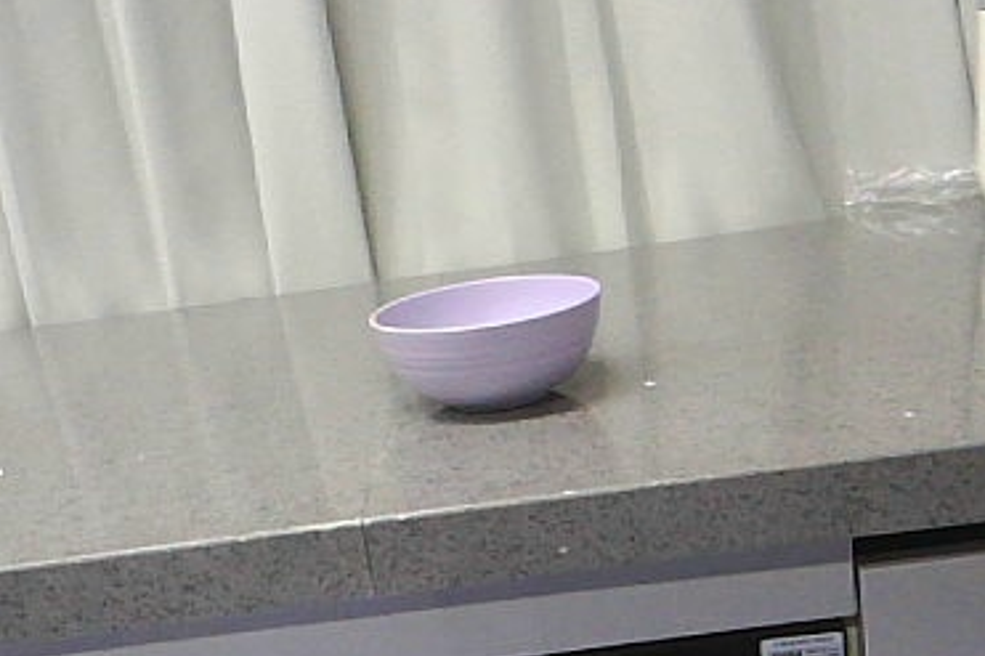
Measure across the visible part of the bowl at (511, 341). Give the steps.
Actual size ~ 11.3 cm
Edges: (386, 354), (592, 333)
Size in pixels = sqrt((592 - 386)**2 + (354 - 333)**2) = 207 px
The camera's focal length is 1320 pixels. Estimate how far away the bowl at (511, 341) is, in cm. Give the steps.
Distance from the camera = focal length * actual size / size in pixels = 1320 * 11.3 / 207 = 72.1 cm
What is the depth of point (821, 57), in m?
1.185
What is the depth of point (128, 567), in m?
0.611
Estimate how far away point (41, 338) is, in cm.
116.8
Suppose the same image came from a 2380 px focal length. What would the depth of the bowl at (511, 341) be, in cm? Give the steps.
Distance from the camera = focal length * actual size / size in pixels = 2380 * 11.3 / 207 = 129.9 cm
